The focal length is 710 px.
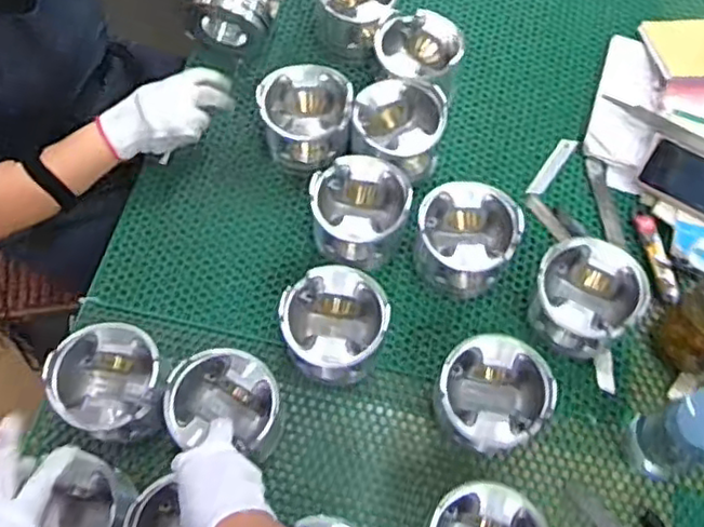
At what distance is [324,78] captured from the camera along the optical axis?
2.881ft

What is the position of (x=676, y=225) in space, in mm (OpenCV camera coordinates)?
(405, -48, 881)

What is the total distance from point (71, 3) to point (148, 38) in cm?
28.4

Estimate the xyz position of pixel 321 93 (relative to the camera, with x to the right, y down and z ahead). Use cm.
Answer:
(-3.8, -21.6, 89.4)

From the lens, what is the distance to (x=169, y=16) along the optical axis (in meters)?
1.169

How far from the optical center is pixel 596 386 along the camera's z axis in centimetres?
81.7

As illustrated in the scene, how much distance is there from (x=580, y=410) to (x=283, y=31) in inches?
26.47

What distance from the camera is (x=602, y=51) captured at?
102.1 cm

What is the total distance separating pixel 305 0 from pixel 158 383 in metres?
0.651

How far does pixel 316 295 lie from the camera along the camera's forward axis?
77.4 cm

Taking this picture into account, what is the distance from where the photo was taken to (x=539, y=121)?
98.1 cm

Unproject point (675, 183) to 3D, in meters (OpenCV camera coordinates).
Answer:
(0.393, -0.098, 0.858)

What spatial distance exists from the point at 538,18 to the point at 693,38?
0.717 feet

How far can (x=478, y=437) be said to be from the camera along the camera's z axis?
717mm

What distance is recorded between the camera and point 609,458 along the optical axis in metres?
0.789

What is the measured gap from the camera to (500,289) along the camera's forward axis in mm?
860

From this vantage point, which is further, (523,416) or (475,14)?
(475,14)

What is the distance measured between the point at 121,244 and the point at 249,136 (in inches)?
8.87

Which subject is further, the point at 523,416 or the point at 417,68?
the point at 417,68

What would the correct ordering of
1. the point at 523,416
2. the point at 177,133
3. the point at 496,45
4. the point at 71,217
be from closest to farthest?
the point at 523,416 → the point at 177,133 → the point at 496,45 → the point at 71,217

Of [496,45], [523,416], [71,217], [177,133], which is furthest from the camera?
[71,217]

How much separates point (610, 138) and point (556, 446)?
1.386 feet
